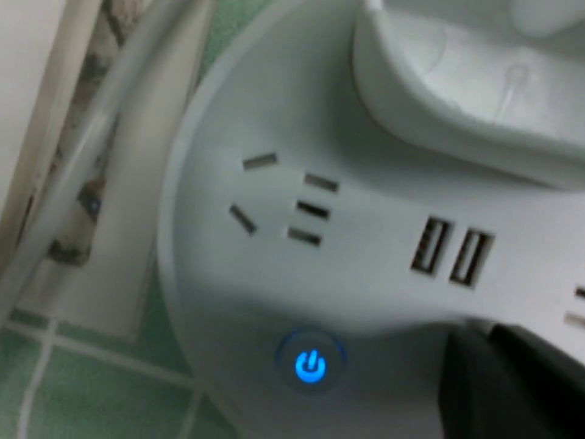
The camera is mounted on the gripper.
What's the camera-distance offset of the spot at [168, 108] beyond the spot at [267, 271]?

Looks like 20 mm.

Depth to the spot at [266, 82], please.

The spot at [266, 82] sits about 119 mm away.

Is the spot at [537, 291] more distant from the camera than 60 mm?

Yes

From this vantage point, how far off is the spot at [125, 97]?

About 128 mm from the camera.

How far off is the spot at [537, 291] from the spot at [573, 100]?

They're about 41 mm apart.

Need depth of the spot at [208, 327] from the camera.

The spot at [208, 327] sits about 129 mm away.

For this image, is the spot at [573, 100] less than 70 mm away from the camera?

No

